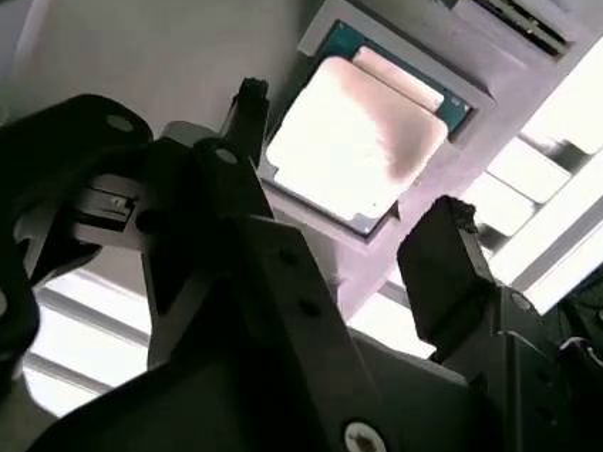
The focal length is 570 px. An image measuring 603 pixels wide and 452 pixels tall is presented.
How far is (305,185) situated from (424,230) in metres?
0.04

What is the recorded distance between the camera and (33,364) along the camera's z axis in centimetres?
25.6

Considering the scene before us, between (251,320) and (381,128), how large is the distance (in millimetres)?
99

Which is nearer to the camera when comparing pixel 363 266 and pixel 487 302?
pixel 487 302

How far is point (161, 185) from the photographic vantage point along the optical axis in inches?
4.30

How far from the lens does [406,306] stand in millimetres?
229

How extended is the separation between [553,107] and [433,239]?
0.07 m

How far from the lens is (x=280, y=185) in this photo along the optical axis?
0.18m

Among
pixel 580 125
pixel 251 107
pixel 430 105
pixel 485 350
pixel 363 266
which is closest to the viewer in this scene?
pixel 485 350

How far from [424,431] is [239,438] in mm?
26

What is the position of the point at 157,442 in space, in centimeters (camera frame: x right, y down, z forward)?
(-1.6, 2.4, 6.2)

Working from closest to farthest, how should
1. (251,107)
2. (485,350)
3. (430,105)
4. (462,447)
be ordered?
(462,447), (485,350), (251,107), (430,105)

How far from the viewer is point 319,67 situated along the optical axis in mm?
154

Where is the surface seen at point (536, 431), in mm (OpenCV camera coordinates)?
(33, 29, 79)

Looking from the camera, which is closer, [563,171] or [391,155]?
[391,155]

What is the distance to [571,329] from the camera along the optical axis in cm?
111.1

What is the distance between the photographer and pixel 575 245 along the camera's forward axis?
0.21 meters

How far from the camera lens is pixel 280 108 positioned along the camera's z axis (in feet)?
0.57

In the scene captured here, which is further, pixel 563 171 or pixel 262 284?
pixel 563 171

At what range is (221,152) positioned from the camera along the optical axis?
0.11 metres

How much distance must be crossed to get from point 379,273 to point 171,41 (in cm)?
10.8

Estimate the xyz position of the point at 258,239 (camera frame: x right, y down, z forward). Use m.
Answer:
(-0.007, 0.002, 0.087)
